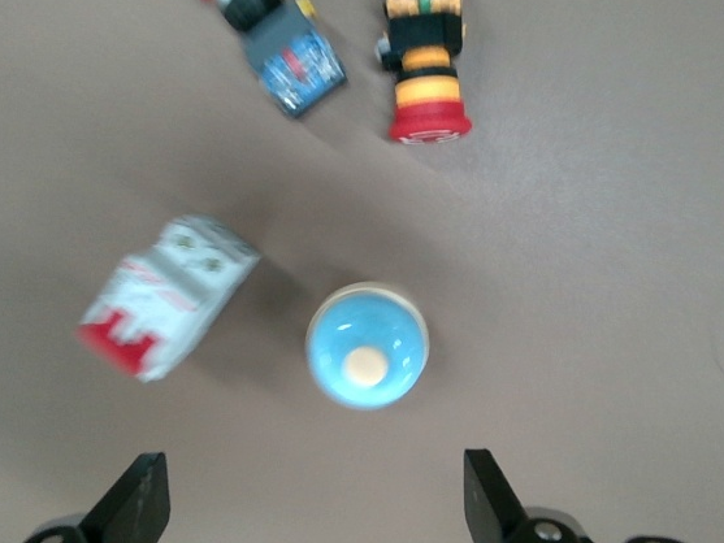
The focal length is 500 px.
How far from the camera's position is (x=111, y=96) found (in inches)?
10.37

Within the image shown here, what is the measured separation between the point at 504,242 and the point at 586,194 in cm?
4.6

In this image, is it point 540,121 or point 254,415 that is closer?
point 540,121

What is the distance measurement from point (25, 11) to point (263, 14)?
13.8cm

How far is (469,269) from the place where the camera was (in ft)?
0.878

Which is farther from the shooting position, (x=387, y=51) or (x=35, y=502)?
(x=35, y=502)

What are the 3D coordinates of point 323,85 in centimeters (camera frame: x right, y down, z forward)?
(-1.8, -8.5, 22.9)

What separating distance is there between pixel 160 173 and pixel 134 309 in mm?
89

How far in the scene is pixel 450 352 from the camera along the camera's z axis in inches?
10.91

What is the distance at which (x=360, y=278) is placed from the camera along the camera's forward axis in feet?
0.898

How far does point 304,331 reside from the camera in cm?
28.2

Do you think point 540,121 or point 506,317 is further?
point 506,317

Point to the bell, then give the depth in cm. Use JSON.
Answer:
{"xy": [368, 347], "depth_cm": 23.6}

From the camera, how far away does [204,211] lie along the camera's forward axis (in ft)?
0.894

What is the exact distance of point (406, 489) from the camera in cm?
29.5

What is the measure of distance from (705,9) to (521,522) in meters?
0.246

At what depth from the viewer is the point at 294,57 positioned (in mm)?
225

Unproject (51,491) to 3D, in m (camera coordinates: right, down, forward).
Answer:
(-0.202, 0.143, 0.318)
